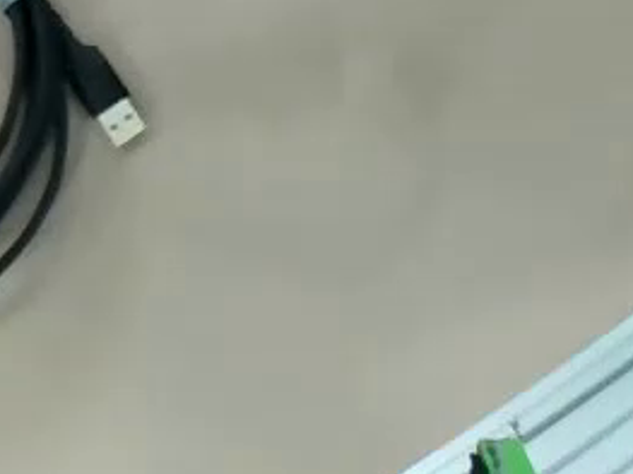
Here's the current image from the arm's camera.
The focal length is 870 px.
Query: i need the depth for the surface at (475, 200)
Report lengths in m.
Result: 0.319 m
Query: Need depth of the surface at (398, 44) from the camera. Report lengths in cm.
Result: 30.6 cm
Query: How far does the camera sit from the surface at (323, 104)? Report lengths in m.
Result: 0.303 m
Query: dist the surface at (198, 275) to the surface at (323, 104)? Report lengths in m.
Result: 0.074 m
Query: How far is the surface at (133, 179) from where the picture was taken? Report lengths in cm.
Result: 29.2 cm
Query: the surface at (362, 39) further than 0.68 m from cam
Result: no
